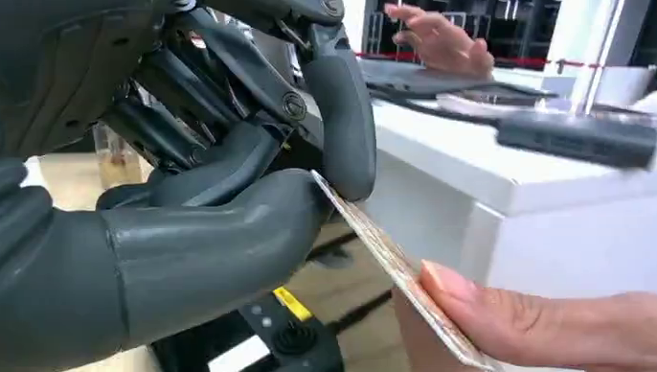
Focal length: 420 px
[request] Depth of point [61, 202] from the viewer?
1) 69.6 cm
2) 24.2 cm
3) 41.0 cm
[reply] 1
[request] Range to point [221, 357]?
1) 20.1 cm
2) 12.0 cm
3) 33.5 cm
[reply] 3
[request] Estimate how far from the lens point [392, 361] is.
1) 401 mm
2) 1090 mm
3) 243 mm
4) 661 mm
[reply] 1
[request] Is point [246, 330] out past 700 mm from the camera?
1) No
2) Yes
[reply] 1
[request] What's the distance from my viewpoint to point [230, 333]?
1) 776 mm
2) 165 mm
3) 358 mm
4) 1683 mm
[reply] 3
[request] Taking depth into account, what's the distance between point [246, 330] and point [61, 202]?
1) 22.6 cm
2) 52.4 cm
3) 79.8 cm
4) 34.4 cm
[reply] 2
